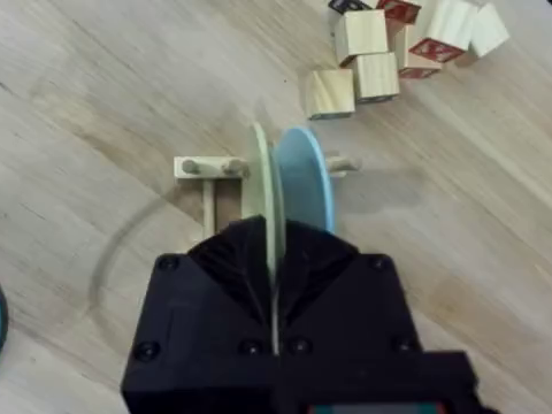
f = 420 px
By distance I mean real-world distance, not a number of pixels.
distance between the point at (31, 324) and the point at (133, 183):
5 in
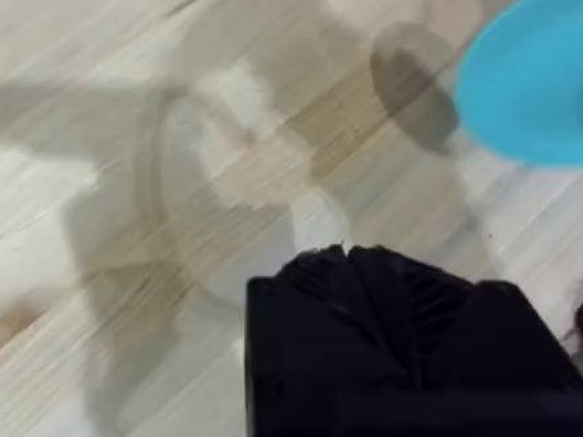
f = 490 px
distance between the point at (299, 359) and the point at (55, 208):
7 in
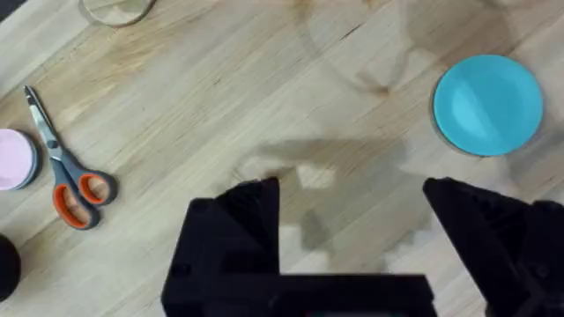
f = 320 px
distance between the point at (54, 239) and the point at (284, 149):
13 in
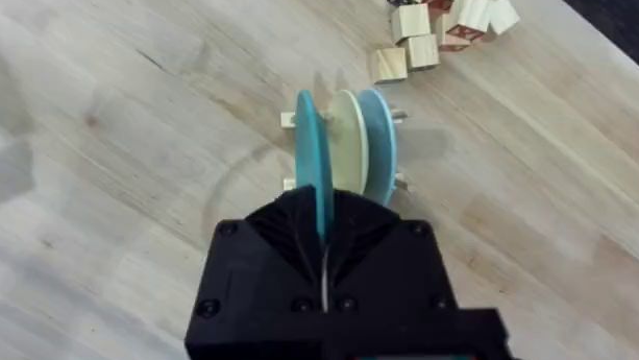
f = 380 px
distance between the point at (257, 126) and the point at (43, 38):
9 in
